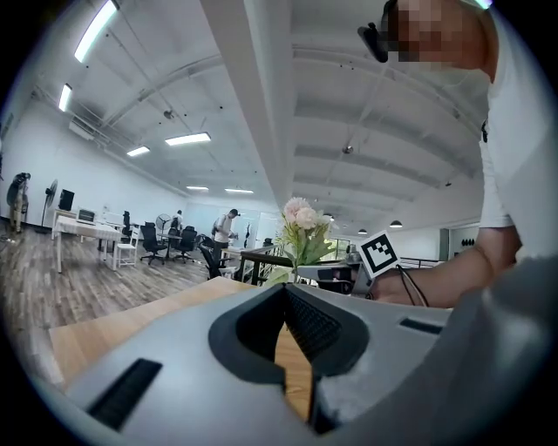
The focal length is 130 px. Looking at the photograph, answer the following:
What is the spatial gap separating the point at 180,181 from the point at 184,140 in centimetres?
421.7

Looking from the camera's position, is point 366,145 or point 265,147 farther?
point 366,145

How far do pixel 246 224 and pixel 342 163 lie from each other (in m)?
4.084

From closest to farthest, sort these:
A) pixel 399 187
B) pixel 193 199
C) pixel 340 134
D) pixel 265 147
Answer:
1. pixel 265 147
2. pixel 340 134
3. pixel 399 187
4. pixel 193 199

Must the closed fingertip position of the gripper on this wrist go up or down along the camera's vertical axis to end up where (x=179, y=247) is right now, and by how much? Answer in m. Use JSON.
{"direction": "down", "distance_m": 0.697}

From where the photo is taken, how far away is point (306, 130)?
8.522ft

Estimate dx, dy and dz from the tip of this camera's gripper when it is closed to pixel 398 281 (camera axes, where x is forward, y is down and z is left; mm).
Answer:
(64, 52, -199)

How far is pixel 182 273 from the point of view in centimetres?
254.0

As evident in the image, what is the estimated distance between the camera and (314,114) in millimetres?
1998

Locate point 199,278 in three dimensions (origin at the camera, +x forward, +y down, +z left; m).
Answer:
(2.540, 1.257, 1.793)

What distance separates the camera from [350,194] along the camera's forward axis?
16.823 feet

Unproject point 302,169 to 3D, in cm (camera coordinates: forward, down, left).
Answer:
(419.4, -175.9, -76.8)

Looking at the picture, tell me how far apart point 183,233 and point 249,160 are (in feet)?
10.237

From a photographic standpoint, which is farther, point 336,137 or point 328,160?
point 328,160

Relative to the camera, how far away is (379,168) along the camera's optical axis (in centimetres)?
311.1

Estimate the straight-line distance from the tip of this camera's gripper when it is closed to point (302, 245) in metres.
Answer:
0.174

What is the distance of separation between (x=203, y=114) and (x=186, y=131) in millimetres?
932

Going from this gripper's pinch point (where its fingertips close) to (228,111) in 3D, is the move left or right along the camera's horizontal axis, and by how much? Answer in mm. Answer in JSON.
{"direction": "left", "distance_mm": 1072}

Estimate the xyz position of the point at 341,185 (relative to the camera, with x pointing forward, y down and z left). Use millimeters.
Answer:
(4611, -1392, -2309)

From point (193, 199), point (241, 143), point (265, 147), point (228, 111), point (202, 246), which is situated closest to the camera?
point (265, 147)

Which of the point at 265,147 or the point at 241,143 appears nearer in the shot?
the point at 265,147

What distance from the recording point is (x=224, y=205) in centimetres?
549.5

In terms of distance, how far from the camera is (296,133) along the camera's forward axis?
9.034 ft

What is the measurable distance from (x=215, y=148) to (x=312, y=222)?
4.419 metres

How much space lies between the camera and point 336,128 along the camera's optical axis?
7.698ft

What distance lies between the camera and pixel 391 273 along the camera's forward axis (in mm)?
183

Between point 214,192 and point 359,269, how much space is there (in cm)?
646.2
